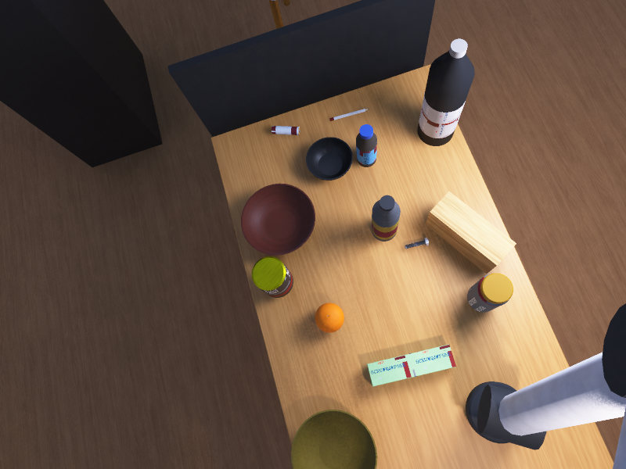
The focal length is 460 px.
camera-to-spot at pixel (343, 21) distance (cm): 102.8
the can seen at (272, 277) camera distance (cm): 96.3
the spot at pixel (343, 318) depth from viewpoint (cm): 99.2
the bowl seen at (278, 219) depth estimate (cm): 111.1
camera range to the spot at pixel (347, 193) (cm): 111.4
